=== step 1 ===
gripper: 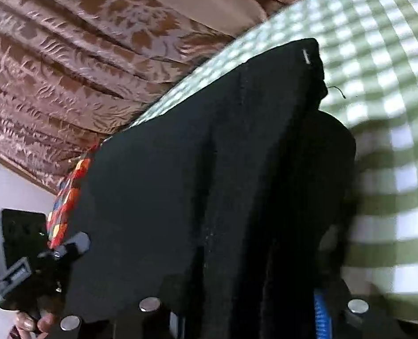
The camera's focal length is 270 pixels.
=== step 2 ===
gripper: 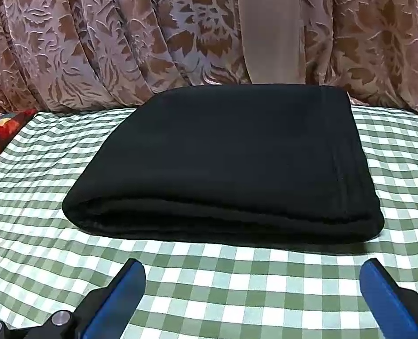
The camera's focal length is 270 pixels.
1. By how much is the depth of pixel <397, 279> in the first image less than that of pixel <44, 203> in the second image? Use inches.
8.9
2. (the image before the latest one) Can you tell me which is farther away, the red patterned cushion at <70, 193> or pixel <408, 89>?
red patterned cushion at <70, 193>
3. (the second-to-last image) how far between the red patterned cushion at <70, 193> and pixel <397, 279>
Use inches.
32.0
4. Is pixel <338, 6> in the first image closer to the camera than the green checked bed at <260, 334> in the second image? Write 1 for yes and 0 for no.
0
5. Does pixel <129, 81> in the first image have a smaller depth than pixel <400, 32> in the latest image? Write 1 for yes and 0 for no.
0
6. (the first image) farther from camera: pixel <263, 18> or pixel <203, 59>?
pixel <203, 59>
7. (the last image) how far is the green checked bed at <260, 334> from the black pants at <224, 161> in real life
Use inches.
5.5
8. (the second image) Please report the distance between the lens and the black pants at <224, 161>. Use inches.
9.1
